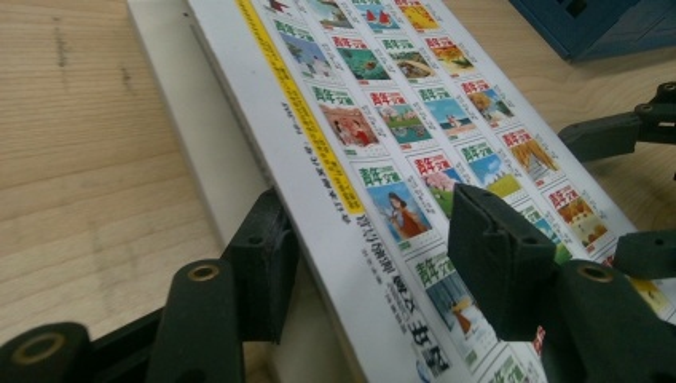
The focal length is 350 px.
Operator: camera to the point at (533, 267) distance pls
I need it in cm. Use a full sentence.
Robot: The distance between the lens and the point at (533, 267) is 7 centimetres.
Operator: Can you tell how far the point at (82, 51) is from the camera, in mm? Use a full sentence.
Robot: The distance between the lens and the point at (82, 51) is 145 millimetres.
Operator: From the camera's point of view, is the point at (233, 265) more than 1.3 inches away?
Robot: yes
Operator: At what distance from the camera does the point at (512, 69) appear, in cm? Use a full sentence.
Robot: Along the camera's viewing axis, the point at (512, 69) is 25 centimetres out.
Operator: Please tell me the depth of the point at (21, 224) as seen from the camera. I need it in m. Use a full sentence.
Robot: The estimated depth of the point at (21, 224) from the camera is 0.11 metres.
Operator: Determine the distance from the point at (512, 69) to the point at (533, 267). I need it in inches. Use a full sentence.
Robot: A straight line from the point at (512, 69) to the point at (533, 267) would be 9 inches long.
